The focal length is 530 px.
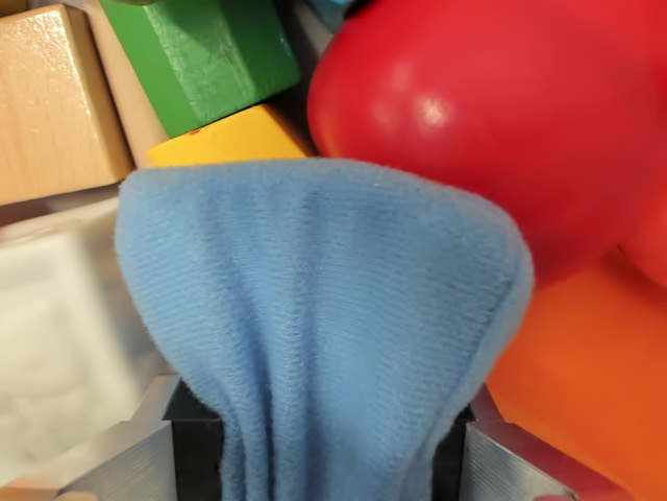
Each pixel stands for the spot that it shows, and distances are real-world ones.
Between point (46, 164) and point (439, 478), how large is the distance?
0.122 meters

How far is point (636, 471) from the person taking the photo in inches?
5.48

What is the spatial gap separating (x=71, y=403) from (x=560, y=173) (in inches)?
4.36

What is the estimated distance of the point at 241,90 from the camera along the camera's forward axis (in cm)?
12.3

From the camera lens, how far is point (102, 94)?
0.458 ft

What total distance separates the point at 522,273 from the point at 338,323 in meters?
0.029

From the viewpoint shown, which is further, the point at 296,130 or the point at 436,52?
the point at 296,130

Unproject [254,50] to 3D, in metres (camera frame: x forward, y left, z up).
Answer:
(0.124, 0.020, 0.047)

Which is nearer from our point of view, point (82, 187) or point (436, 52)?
point (436, 52)

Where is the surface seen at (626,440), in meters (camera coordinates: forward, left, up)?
(0.140, -0.075, -0.050)

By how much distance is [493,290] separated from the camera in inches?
3.00

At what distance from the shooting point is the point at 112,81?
0.463ft

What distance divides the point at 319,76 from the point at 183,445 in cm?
7.8

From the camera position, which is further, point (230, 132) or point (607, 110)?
point (230, 132)

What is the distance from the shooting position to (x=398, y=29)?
98 mm

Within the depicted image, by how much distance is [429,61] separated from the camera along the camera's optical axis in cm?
9.6

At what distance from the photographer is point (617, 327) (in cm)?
14.1

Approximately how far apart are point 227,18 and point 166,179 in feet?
0.185

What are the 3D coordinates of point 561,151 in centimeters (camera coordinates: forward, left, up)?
(9.7, -4.0, 1.8)

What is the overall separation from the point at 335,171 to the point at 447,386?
0.037 meters

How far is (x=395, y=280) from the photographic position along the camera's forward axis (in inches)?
3.10
